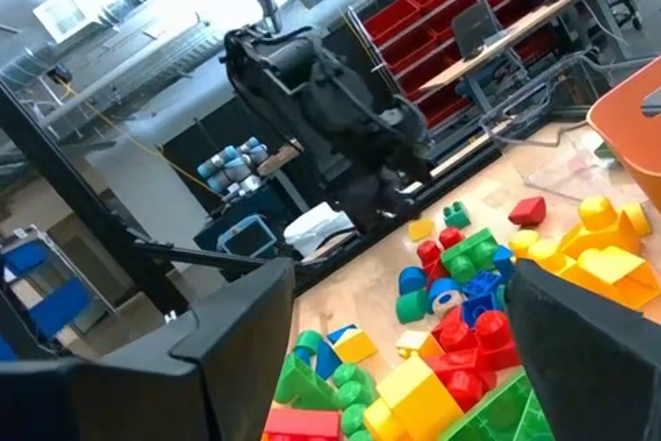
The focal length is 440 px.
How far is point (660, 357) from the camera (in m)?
0.06
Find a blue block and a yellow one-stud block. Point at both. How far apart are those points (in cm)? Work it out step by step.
Blue block: at (412, 278), depth ≈ 51.4 cm
Yellow one-stud block: at (412, 392), depth ≈ 28.9 cm
Offset in the image plane ≈ 4.3 cm
Depth offset = 51.4 - 28.9 = 22.5 cm
Total distance = √(offset in the image plane² + depth offset²) = √(4.3² + 22.5²) = 22.9 cm
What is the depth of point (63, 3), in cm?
318.9
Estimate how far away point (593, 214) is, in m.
0.37
